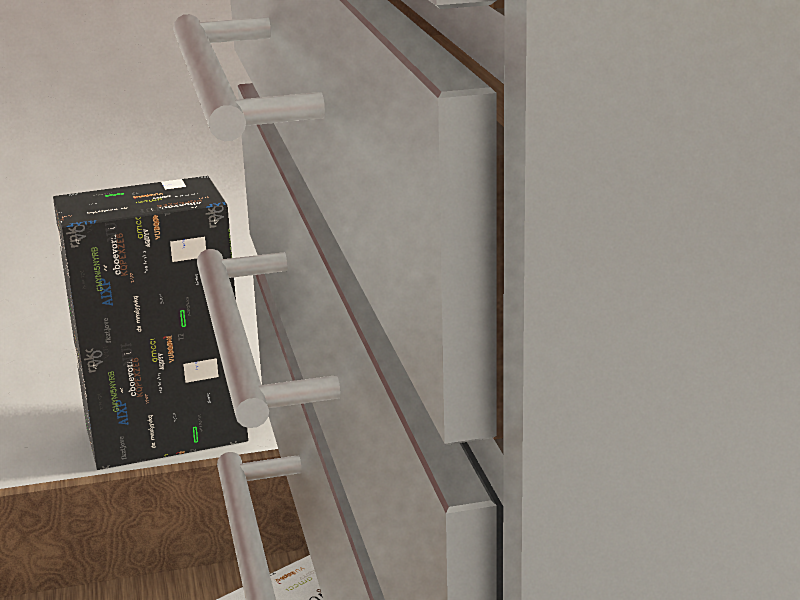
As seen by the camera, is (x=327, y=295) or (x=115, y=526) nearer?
(x=327, y=295)

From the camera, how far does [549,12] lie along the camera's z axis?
236 mm

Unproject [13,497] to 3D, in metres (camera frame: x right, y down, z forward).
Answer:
(-0.205, 0.105, 0.699)

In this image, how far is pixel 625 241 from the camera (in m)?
0.258

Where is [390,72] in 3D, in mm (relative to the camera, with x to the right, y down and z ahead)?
(-2, -52, 299)

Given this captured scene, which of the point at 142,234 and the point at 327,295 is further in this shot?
the point at 142,234

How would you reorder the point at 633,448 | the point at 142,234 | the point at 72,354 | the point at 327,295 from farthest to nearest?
the point at 72,354 → the point at 142,234 → the point at 327,295 → the point at 633,448

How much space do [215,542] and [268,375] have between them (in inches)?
4.81

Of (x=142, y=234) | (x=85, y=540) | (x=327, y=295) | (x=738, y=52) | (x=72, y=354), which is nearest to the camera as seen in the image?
(x=738, y=52)

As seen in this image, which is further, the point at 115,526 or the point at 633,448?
the point at 115,526

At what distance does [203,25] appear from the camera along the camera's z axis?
49.3cm

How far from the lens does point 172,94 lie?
5.708ft

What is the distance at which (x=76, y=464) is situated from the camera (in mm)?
880

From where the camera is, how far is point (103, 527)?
0.718 metres

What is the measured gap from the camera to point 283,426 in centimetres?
63.1

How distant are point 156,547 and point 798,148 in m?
0.544

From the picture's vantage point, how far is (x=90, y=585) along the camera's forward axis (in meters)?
0.729

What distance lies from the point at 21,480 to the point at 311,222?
0.473m

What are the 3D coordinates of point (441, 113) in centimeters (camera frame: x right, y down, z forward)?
(0.8, -3.7, 26.0)

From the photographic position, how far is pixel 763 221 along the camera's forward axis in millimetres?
264

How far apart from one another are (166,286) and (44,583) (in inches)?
8.09

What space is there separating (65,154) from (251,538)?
1.077 m

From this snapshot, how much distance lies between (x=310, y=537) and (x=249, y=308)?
1.784 ft
